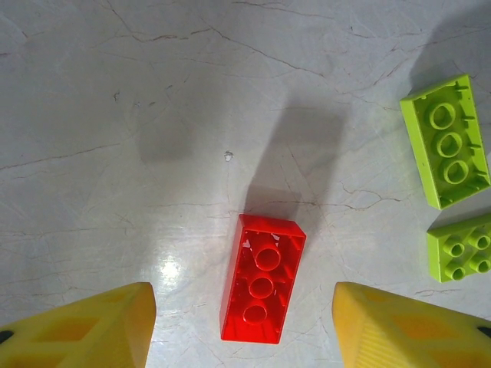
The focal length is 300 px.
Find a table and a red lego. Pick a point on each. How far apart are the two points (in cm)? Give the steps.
Table: pixel (115, 115), depth ≈ 14.4 cm
Red lego: pixel (261, 280), depth ≈ 15.3 cm
Difference in the image plane ≈ 10.9 cm
Depth difference = 15.3 − 14.4 = 0.9 cm
Total distance = √(difference in the image plane² + depth difference²) = √(10.9² + 0.9²) = 10.9 cm
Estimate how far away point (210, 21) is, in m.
0.139
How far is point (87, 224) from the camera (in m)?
0.155
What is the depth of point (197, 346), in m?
0.181
